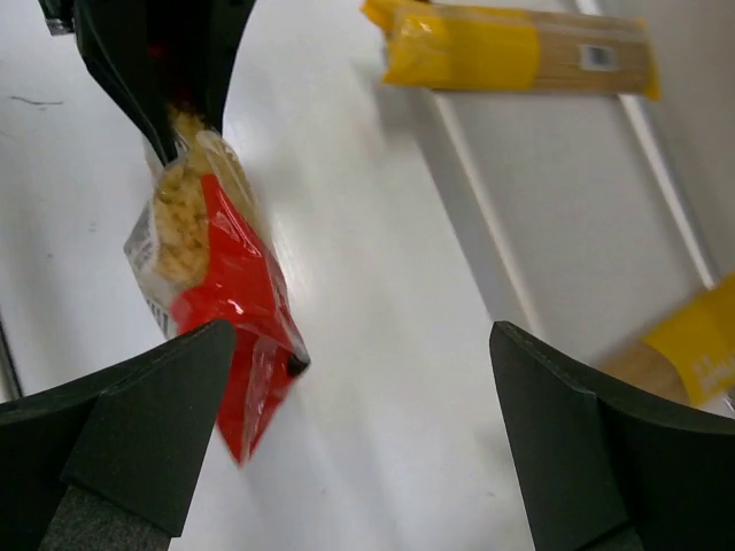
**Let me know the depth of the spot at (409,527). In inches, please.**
Roughly 16.1 in from the viewpoint.

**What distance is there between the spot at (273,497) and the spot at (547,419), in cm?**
That's roughly 35.4 cm.

